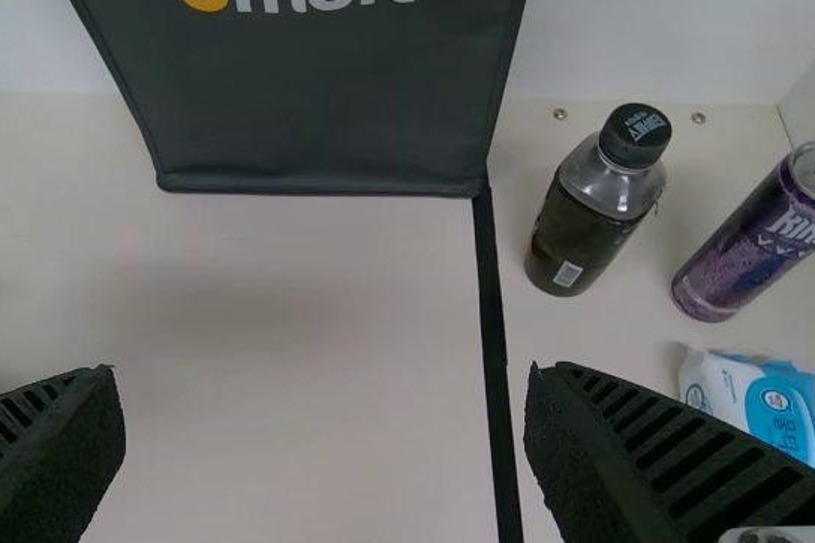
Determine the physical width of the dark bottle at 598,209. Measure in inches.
2.7 in
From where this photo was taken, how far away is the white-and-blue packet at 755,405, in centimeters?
40.3 cm
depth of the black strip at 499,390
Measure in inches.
18.3 in
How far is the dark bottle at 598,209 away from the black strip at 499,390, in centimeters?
15.4 cm
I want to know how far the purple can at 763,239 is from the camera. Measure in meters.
0.398 m
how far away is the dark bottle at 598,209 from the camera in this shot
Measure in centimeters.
39.9 cm
